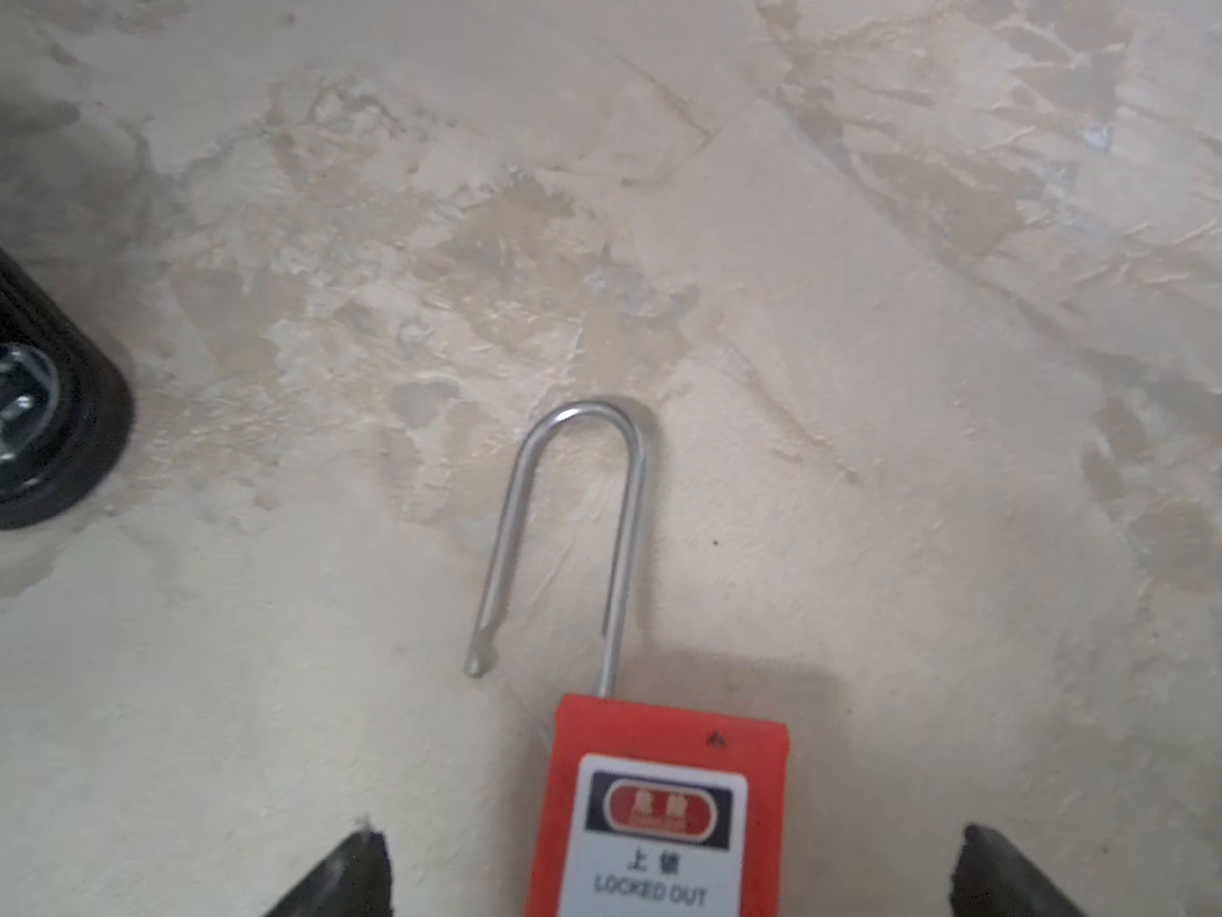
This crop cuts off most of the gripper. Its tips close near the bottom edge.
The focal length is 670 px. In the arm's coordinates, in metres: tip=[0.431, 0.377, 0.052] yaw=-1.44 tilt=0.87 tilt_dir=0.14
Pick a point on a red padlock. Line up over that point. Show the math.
Red padlock: pixel (651, 878)
Where the gripper would land: (668, 874)
Gap right in the picture ~ -0.003 m
Gap up in the picture ~ 0.000 m
Picture right, in the arm's axes = (cos(yaw), sin(yaw)) = (cos(-1.44), sin(-1.44)) = (0.130, -0.991)
Picture up, in the arm's axes = (-sin(yaw), cos(yaw)) = (0.991, 0.130)
Move = gap right * picture right + gap up * picture up = -0.003 * (0.130, -0.991) + 0.000 * (0.991, 0.130) = (0.000, 0.003) m
Goal = tip + move = (0.431, 0.377) + (0.000, 0.003) = (0.431, 0.380) m
Distance to move = sqrt(0.000**2 + 0.003**2) = 0.003 m
Lined up before moving (within 0.02 m)? 0.003 < 0.02, so yes
